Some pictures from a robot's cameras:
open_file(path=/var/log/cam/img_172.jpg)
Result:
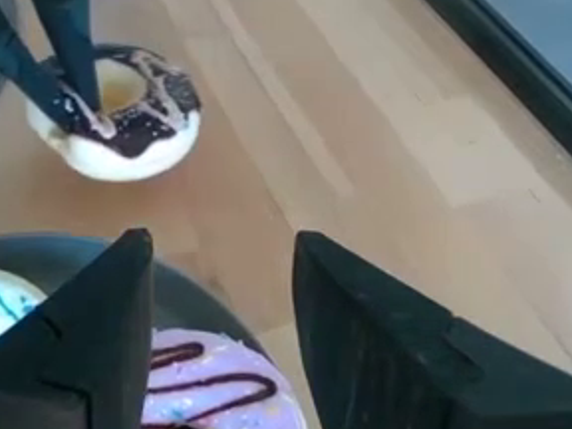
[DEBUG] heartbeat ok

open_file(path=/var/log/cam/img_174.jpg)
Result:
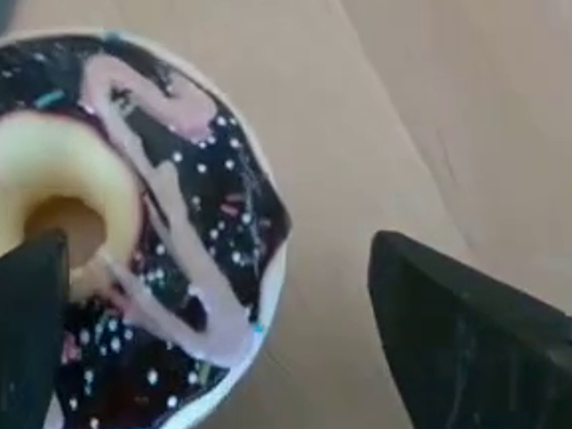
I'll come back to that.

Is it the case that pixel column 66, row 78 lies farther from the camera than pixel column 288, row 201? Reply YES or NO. NO
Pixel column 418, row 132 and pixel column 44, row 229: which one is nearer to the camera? pixel column 44, row 229
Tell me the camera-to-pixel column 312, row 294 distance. 13.3 cm
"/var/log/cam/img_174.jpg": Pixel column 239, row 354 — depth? 10.7 cm
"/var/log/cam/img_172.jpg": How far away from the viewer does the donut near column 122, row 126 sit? 26.0 cm
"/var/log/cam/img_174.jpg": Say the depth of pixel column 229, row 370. 10.6 cm
